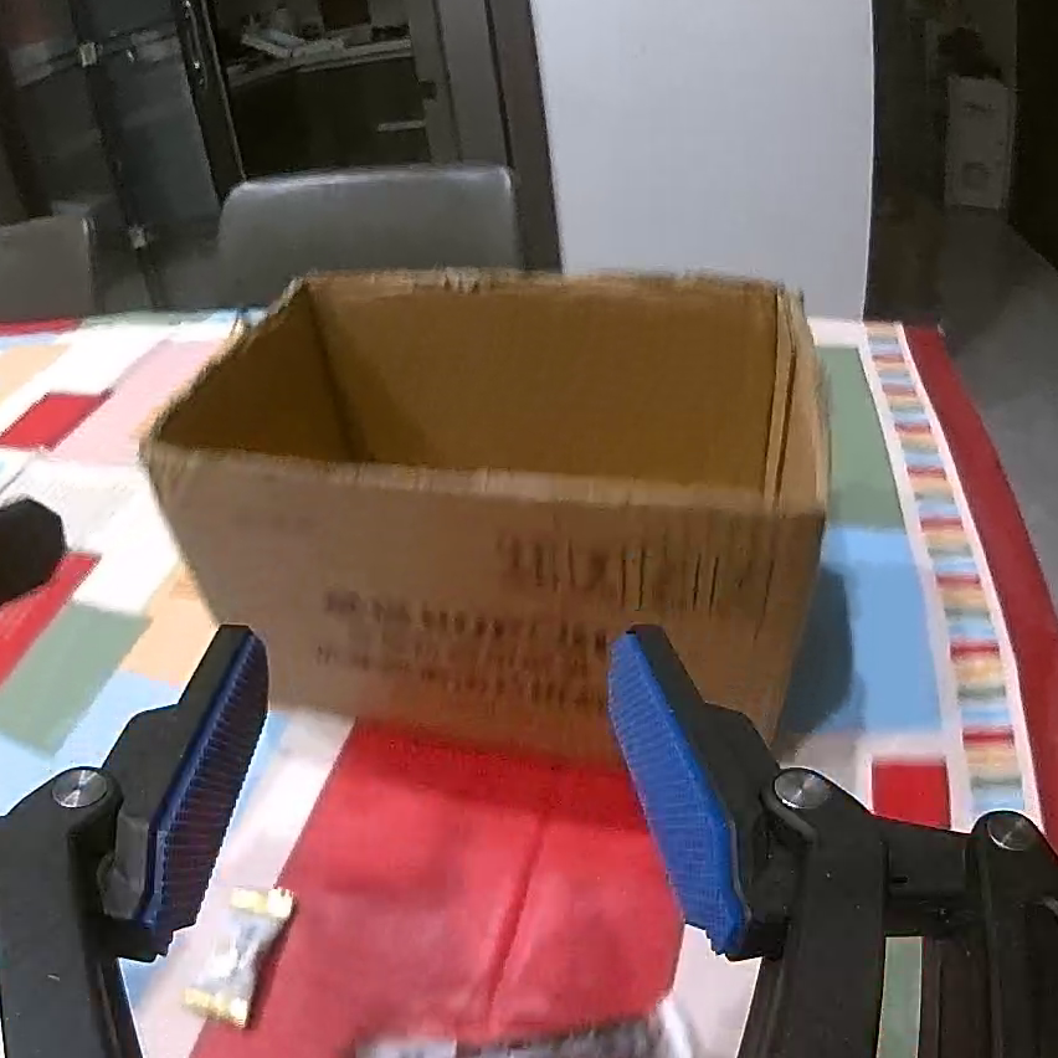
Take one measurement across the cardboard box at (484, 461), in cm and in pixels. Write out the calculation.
Real size ≈ 20.2 cm
Edges: (479, 740), (489, 275)
Size in the image = √((489 - 479)² + (740 - 275)²) = 465 px
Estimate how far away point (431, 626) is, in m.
0.262
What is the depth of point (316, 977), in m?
0.229
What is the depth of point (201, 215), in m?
1.777
